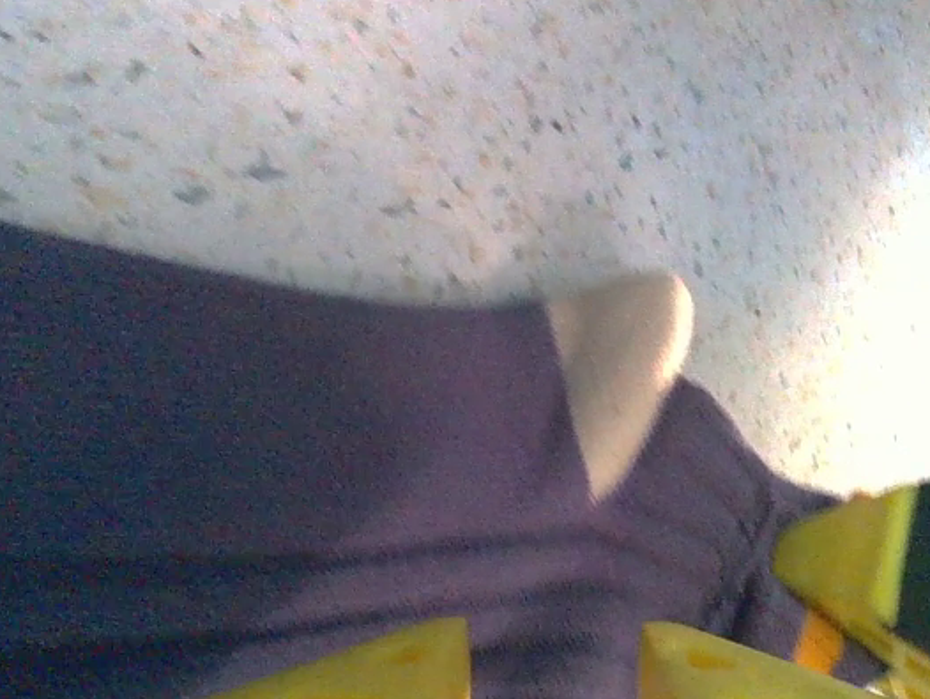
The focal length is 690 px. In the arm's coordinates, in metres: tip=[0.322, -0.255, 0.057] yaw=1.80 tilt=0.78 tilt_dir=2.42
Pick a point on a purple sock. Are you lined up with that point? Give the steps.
Purple sock: pixel (296, 459)
Where the gripper would land if lowered vertically: (403, 578)
Offset right in the picture ≈ -0.021 m
Offset up in the picture ≈ 0.024 m
Picture right, in the arm's axes = (cos(yaw), sin(yaw)) = (cos(1.80), sin(1.80)) = (-0.227, 0.974)
Picture up, in the arm's axes = (-sin(yaw), cos(yaw)) = (-0.974, -0.227)
Move = offset right × picture right + offset up × picture up = -0.021 × (-0.227, 0.974) + 0.024 × (-0.974, -0.227) = (-0.019, -0.026) m
Goal = tip + move = (0.322, -0.255) + (-0.019, -0.026) = (0.303, -0.281) m
Distance to move = √((-0.019)² + (-0.026)²) = 0.032 m
Lined up (within 0.02 m)? 0.032 ≥ 0.02, so no
